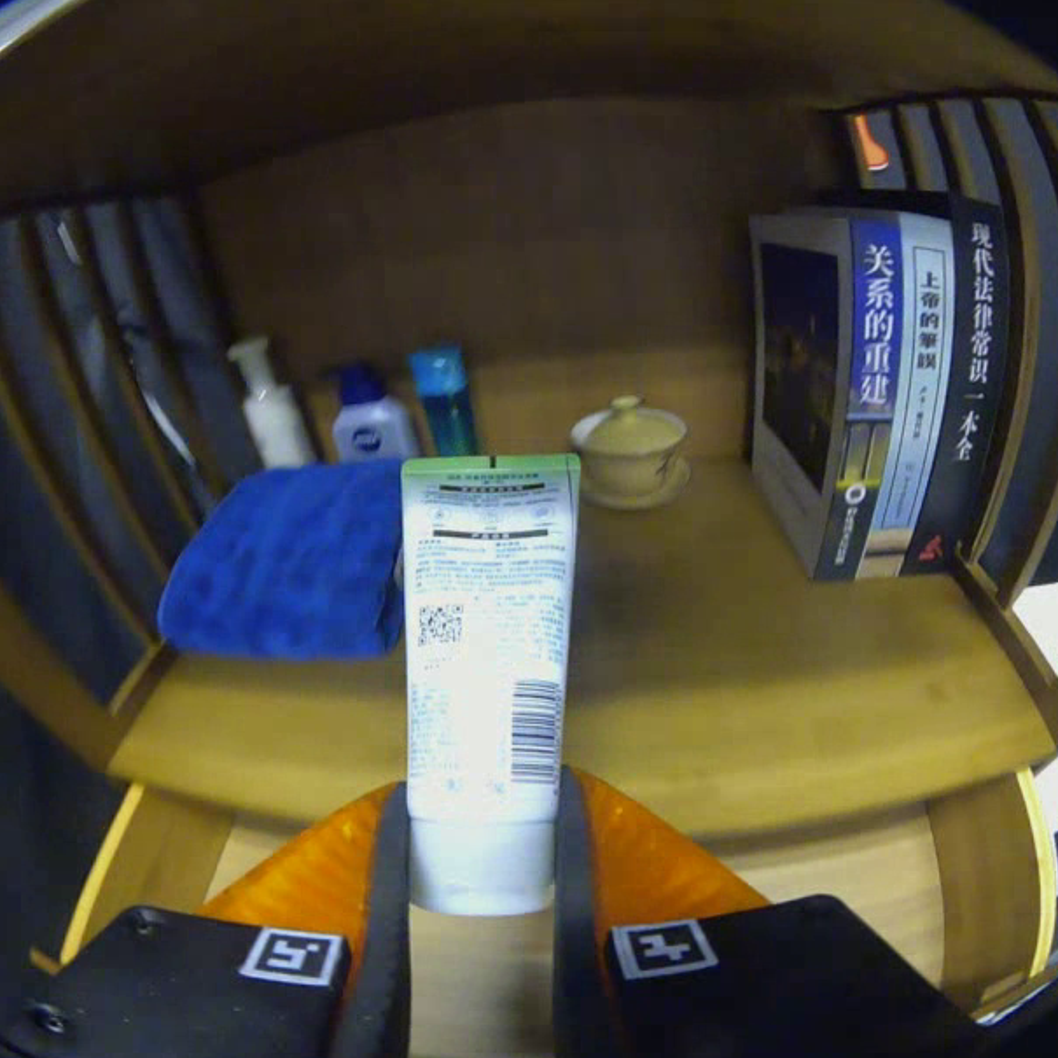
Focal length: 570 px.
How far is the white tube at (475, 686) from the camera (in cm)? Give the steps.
Real span ≈ 3.4 cm
Endpoints: (406, 686), (565, 686)
Apparent span = 565 − 406 = 159 px
Depth = focal length × real span / apparent span = 570 × 3.4 / 159 = 12.2 cm
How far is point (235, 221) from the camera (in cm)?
37.5
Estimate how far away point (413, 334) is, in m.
0.438
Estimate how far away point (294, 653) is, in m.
0.332
